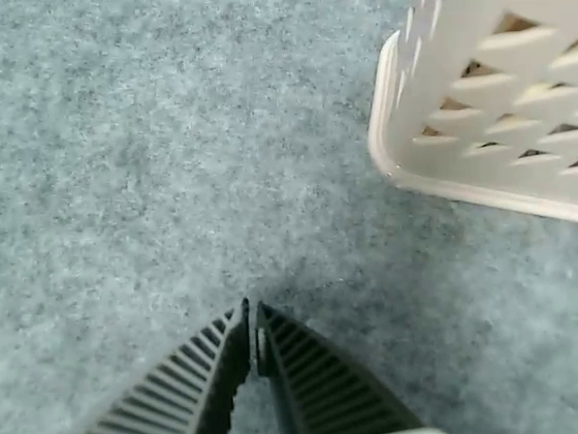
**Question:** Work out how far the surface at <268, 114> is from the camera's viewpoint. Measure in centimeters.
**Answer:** About 17.7cm

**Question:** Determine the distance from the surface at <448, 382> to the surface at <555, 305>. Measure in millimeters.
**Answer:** About 47mm

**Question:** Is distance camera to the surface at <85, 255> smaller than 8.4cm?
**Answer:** No

